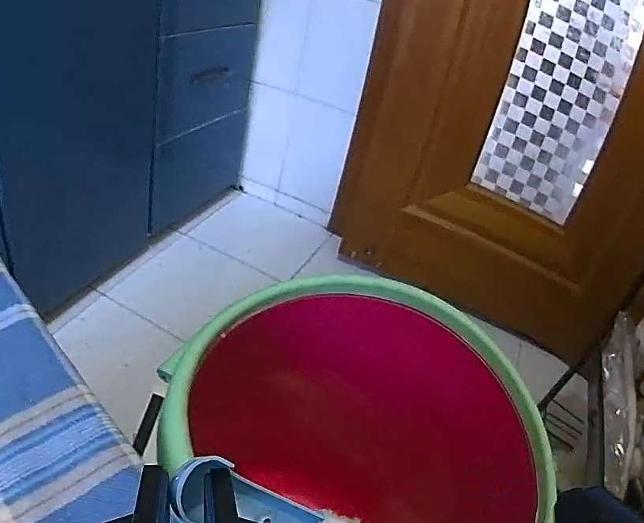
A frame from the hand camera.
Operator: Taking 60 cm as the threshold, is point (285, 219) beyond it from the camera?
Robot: Yes.
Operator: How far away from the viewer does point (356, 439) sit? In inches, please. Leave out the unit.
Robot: 15.1
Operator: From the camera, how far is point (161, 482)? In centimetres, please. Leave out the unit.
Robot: 9.8
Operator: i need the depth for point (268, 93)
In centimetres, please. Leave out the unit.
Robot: 124.6
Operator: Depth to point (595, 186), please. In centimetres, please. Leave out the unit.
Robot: 96.8
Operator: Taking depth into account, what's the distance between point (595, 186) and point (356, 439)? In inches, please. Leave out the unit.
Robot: 35.2
